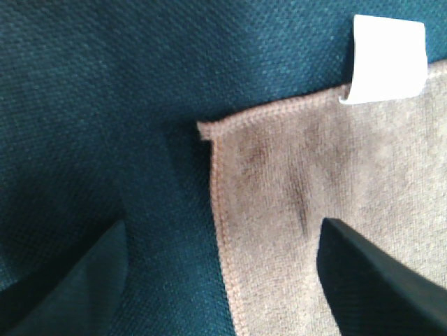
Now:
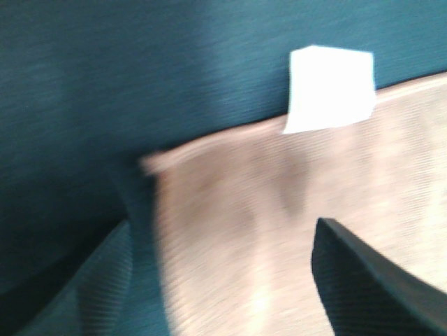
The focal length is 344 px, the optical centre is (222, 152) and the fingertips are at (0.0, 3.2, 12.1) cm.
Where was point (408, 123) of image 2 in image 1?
out of view
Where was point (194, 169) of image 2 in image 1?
[248, 138]
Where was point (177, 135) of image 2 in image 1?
[233, 103]
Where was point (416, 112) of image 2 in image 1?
out of view
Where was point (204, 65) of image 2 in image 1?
[263, 32]
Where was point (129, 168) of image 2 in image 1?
[185, 133]
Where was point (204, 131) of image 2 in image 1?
[260, 100]
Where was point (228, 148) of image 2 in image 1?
[283, 118]
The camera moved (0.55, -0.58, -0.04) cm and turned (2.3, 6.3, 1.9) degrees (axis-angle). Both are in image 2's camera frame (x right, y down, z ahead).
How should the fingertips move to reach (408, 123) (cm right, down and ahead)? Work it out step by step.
In image 1: out of view, so can't triangulate
Depth by eye: about 14.6 cm
Right of the camera = (x - centre x) * depth / focal length = (408 - 222) * 14.6 / 344 = 7.9 cm
Down from the camera = (y - centre y) * depth / focal length = (123 - 152) * 14.6 / 344 = -1.2 cm
Offset = (right, down, depth) - fingertips = (7.9, -1.2, 14.6) - (0.0, 3.2, 12.1) = (7.9, -4.4, 2.5) cm
If I closed now, would that point be between the fingertips? no
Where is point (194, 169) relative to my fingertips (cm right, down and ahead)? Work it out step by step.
In image 1: (248, 138)
Lens distortion: small
Without the rotation = (248, 138) rotated by (-2.3, -6.3, -1.9) degrees = (210, 152)
Shift in y = 152 - 169 = -17 px
Pixels from centre = 152 - 152 = 0 px
Depth = (focal length * move down - pixels from centre * move ahead) / shift = (344 * (-0.58) - 0 * (-0.04)) / (-17) = (-199.52 - 0) / (-17) = -199.52 / (-17) = 11.7 cm
Right of the camera = (x - centre x) * depth / focal length = (194 - 222) * 11.7 / 344 = -1.0 cm
Down from the camera = (y - centre y) * depth / focal length = (169 - 152) * 11.7 / 344 = 0.6 cm
Offset = (right, down, depth) - fingertips = (-1.0, 0.6, 11.7) - (0.0, 3.2, 12.1) = (-1.0, -2.6, -0.4) cm
If I closed now, would that point be between the fingertips? no
